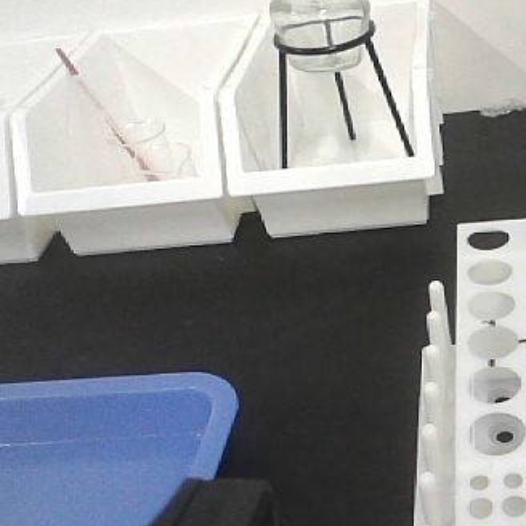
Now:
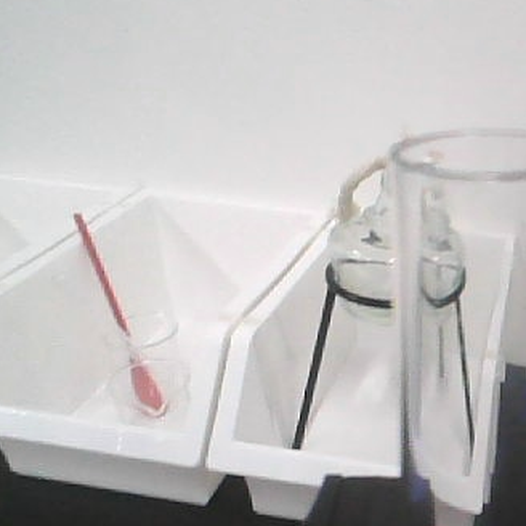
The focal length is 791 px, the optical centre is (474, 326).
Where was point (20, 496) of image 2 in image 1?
[90, 267]
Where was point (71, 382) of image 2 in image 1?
[96, 181]
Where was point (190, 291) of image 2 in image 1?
[157, 110]
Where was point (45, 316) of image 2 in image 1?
[63, 130]
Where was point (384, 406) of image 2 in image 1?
[340, 160]
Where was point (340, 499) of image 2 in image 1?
on the gripper
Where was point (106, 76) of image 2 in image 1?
out of view
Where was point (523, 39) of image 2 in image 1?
out of view
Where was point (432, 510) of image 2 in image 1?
on the gripper
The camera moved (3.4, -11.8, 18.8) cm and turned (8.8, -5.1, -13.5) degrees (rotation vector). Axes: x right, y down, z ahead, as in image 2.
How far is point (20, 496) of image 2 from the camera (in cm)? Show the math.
Match in image 1: (90, 267)
Lens distortion: small
With the camera's turn undone = (90, 267) rotated by (-8.8, 5.1, 13.5) degrees = (185, 311)
Parallax in y = 311 - 496 = -185 px
Pixels from centre = 311 - 326 = -15 px
Depth = (focal length * move down - pixels from centre * move ahead) / parallax = (791 * (-11.8) - (-15) * 18.8) / (-185) = (-9333.8 - (-282)) / (-185) = -9051.8 / (-185) = 48.9 cm
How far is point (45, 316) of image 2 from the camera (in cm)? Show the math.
Match in image 1: (63, 130)
Lens distortion: small
With the camera's turn undone = (63, 130) rotated by (-8.8, 5.1, 13.5) degrees = (198, 184)
Parallax in x = 198 - 45 = 153 px
Pixels from centre = 198 - 474 = -276 px
Depth = (focal length * move right - pixels from centre * move ahead) / parallax = (791 * 3.4 - (-276) * 18.8) / 153 = (2689.4 - (-5188.8)) / 153 = 7878.2 / 153 = 51.5 cm
